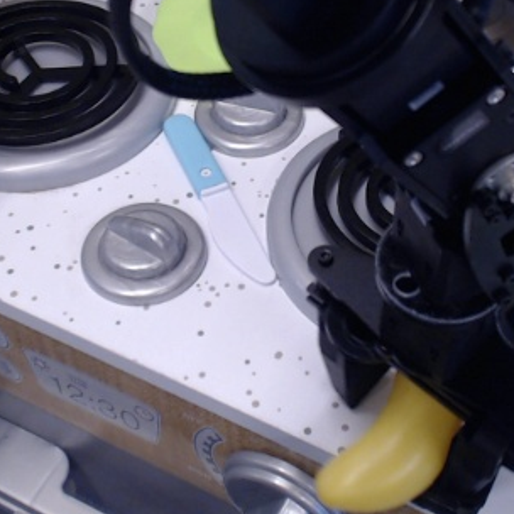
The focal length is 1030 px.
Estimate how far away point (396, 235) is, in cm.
29.7
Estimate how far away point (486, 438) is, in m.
0.328
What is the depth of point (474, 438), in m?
0.331
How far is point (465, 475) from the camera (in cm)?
34.9
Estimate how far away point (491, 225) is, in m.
0.247
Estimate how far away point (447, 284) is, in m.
0.279
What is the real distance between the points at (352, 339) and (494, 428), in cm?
5.7
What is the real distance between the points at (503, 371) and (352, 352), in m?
0.060
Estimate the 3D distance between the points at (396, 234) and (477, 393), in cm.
6.5
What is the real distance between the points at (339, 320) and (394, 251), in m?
0.062
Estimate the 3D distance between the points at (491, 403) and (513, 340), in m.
0.024
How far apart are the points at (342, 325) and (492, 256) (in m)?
0.107
